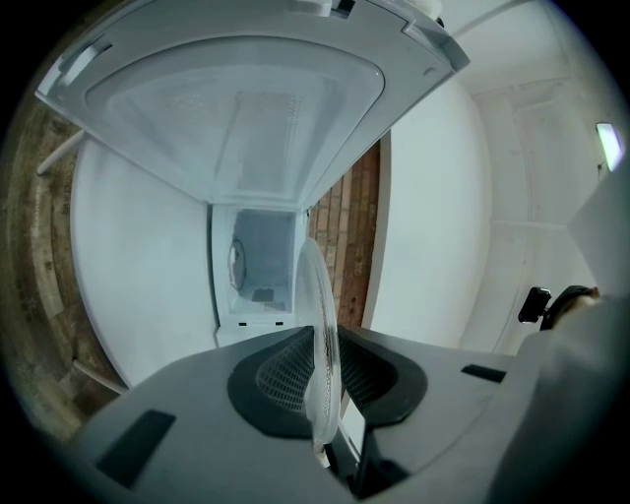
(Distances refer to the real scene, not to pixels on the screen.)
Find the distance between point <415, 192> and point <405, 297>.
My estimate is 25.0 inches.
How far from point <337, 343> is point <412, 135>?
About 43.9 inches apart.
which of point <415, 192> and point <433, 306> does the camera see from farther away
Point <433, 306> lies farther out.
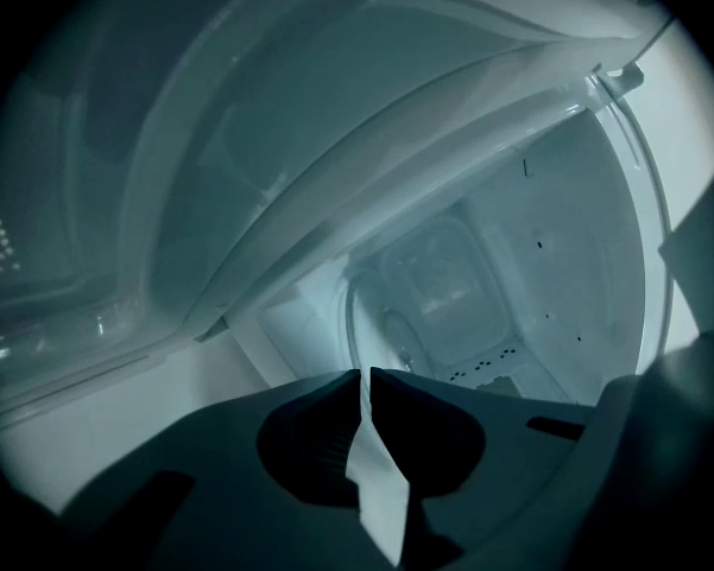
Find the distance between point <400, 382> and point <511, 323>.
My estimate is 11.8 inches.
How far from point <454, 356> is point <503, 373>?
About 3.6 inches apart.
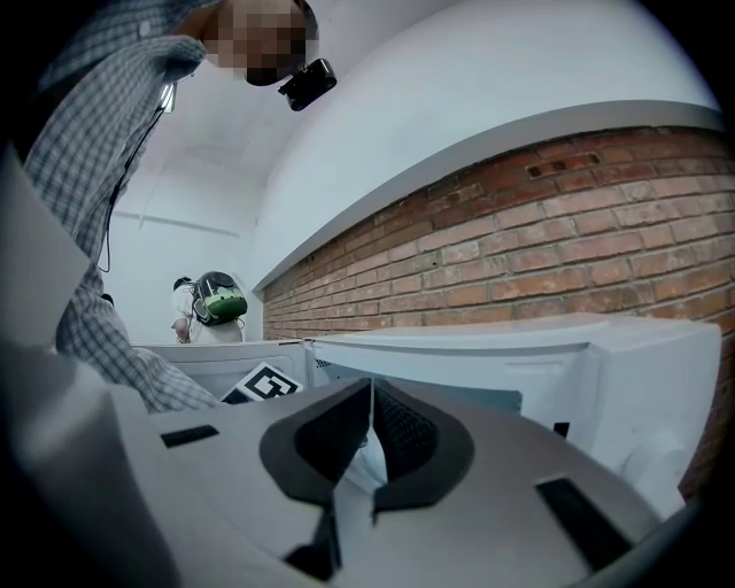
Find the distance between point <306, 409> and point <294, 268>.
My estimate is 52.7 inches.
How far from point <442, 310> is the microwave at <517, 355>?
About 14.9 inches apart.
